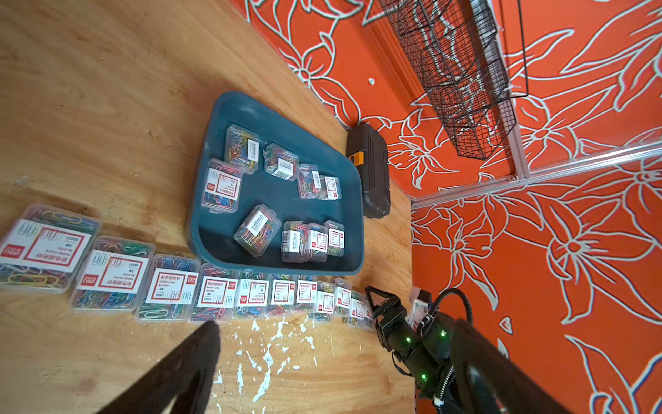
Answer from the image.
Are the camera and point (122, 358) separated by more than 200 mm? Yep.
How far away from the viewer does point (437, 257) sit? 92.4 cm.
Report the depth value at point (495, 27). 44.2 cm.
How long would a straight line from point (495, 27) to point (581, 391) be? 79.9 cm.
